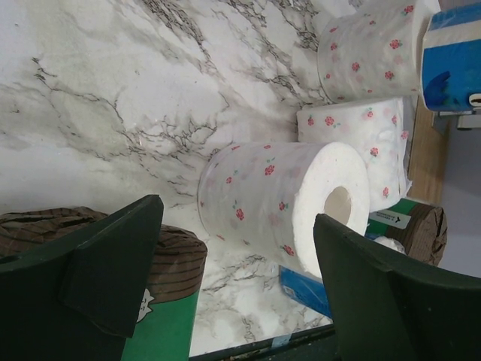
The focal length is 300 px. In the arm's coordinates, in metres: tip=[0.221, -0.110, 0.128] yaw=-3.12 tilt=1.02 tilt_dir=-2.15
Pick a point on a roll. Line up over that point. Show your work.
Roll: at (263, 195)
Where the gripper would land: (134, 197)
Error right in the picture ≈ 0.061 m
Error up in the picture ≈ 0.004 m
Picture right, in the arm's axes = (cos(yaw), sin(yaw)) = (cos(-3.12), sin(-3.12)) = (-1.000, -0.022)
Picture up, in the arm's axes = (-sin(yaw), cos(yaw)) = (0.022, -1.000)
Move = error right · picture right + error up · picture up = 0.061 · (-1.000, -0.022) + 0.004 · (0.022, -1.000) = (-0.061, -0.005) m
New position = tip + move = (0.221, -0.110) + (-0.061, -0.005) = (0.160, -0.115) m
Length of the move = √((-0.061)² + (-0.005)²) = 0.061 m
Lined up to begin with (within 0.02 m)? 0.061 ≥ 0.02, so no
